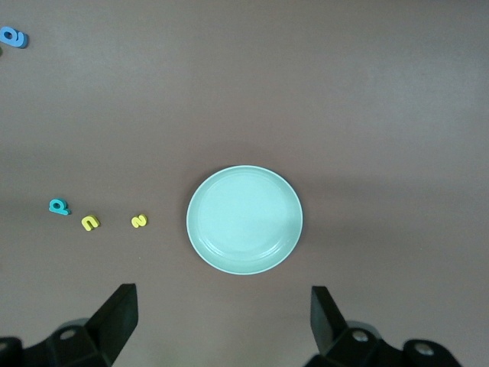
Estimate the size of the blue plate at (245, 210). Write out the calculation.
True span ~ 19.7 cm
Edges: (186, 220), (302, 220)
Span in pixels = 302 - 186 = 116 px
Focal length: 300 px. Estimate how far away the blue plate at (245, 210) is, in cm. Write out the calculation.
Distance = focal length * true span / span in pixels = 300 * 19.7 / 116 = 50.9 cm
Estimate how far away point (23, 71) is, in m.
0.453
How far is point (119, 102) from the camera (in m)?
0.471
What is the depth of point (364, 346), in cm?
9.8
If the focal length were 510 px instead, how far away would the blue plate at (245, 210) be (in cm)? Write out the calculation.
Distance = focal length * true span / span in pixels = 510 * 19.7 / 116 = 86.6 cm
